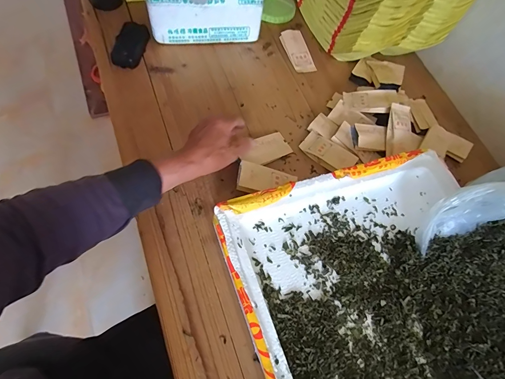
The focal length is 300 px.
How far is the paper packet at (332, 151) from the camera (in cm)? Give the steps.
Edges: (306, 136), (353, 166)
True span ≈ 10.9 cm
Span in the image = √((353 - 306)² + (166 - 136)²) = 56 px
Depth = focal length × true span / span in the image = 300 × 10.9 / 56 = 58.4 cm
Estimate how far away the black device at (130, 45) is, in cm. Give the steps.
Edges: (139, 23), (121, 68)
True span ≈ 9.6 cm
Span in the image = √((139 - 121)² + (68 - 23)²) = 48 px
Depth = focal length × true span / span in the image = 300 × 9.6 / 48 = 60.0 cm
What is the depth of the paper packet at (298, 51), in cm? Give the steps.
Edges: (287, 29), (306, 72)
True span ≈ 10.9 cm
Span in the image = √((306 - 287)² + (72 - 29)²) = 47 px
Depth = focal length × true span / span in the image = 300 × 10.9 / 47 = 69.6 cm
